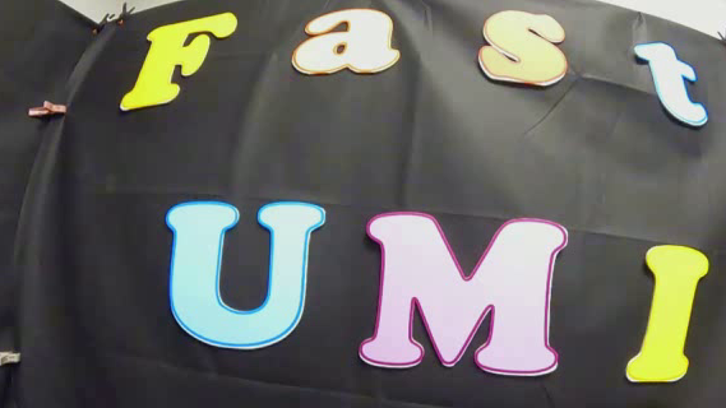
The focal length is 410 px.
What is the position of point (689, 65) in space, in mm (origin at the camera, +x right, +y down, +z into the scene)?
(817, -489, 766)

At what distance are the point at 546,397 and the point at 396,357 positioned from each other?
0.302m

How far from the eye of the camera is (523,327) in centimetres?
66.7

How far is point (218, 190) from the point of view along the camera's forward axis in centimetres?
81.4

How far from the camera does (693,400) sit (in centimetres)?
55.7

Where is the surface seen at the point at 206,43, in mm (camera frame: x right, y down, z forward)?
(-406, -489, 923)

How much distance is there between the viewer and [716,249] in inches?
25.27

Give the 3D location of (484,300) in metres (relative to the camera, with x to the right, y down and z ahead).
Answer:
(0.215, 0.193, 0.691)

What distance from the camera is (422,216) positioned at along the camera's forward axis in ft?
2.450

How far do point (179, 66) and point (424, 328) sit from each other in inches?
35.92

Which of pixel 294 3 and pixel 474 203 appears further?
pixel 294 3

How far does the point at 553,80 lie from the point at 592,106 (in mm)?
105

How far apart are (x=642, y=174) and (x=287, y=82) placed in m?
0.781

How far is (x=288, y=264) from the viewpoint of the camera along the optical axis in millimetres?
756

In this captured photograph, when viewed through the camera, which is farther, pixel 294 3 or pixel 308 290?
pixel 294 3

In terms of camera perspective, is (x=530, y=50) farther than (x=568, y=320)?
Yes

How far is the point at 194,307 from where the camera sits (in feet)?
2.484

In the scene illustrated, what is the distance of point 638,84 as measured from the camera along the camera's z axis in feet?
2.509

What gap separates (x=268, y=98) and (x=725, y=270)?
1089mm

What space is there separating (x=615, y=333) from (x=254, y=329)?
2.289 feet

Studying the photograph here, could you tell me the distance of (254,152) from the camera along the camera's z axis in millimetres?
827
